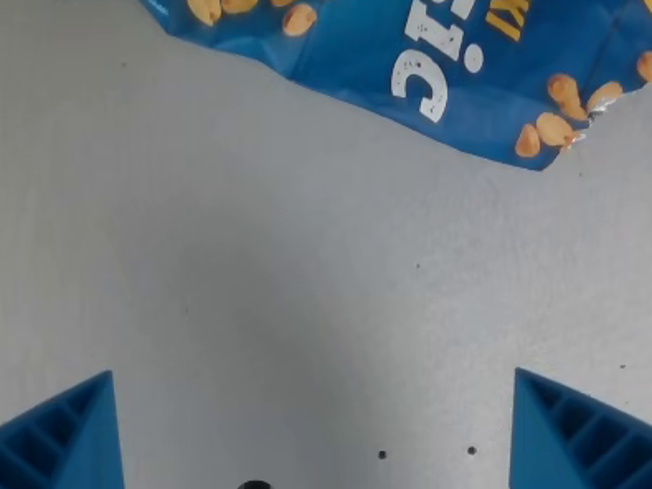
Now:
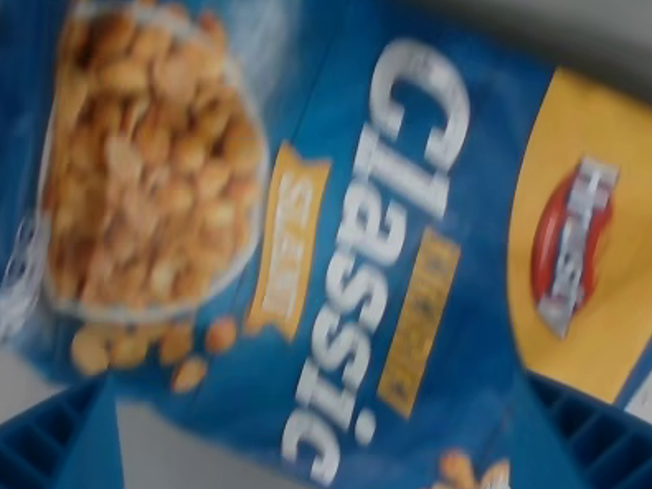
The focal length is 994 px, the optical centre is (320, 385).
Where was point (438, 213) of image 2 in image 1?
out of view
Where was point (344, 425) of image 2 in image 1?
[452, 59]
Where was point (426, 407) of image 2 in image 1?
[535, 30]
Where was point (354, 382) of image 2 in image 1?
[462, 13]
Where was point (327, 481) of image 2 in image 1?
[435, 120]
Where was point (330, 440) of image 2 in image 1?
[439, 76]
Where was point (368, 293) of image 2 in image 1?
out of view
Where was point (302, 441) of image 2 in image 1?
[411, 81]
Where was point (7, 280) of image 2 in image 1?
out of view
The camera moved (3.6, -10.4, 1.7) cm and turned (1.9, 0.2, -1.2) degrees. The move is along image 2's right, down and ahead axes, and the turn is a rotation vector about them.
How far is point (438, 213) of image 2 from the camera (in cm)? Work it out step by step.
In image 1: out of view, so can't triangulate
Estimated depth ≈ 28.0 cm
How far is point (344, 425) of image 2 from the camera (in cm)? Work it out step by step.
In image 1: (452, 59)
Lens distortion: small
Without the rotation = (452, 59) rotated by (-1.9, -0.2, 1.2) degrees = (454, 98)
Parallax in y = 98 - 425 = -327 px
Pixels from centre = 98 - 385 = -287 px
Depth = (focal length * move down - pixels from centre * move ahead) / parallax = (994 * (-10.4) - (-287) * 1.7) / (-327) = (-10337.6 - (-487.9)) / (-327) = -9849.7 / (-327) = 30.1 cm
